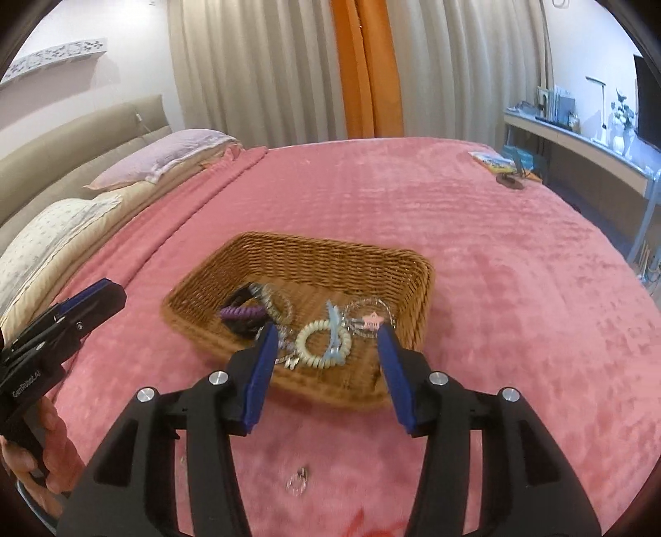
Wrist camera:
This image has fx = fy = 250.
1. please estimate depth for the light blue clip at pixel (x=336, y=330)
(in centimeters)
Roughly 24.8 centimeters from the viewpoint.
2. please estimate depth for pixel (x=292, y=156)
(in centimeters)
Roughly 102.6 centimeters from the viewpoint.
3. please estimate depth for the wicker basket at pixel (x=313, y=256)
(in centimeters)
Roughly 33.4 centimeters from the viewpoint.
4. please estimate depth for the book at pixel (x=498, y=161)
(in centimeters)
Roughly 74.0 centimeters from the viewpoint.
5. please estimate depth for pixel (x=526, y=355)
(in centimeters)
Roughly 20.6 centimeters from the viewpoint.
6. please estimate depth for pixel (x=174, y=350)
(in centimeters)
Roughly 28.2 centimeters from the viewpoint.
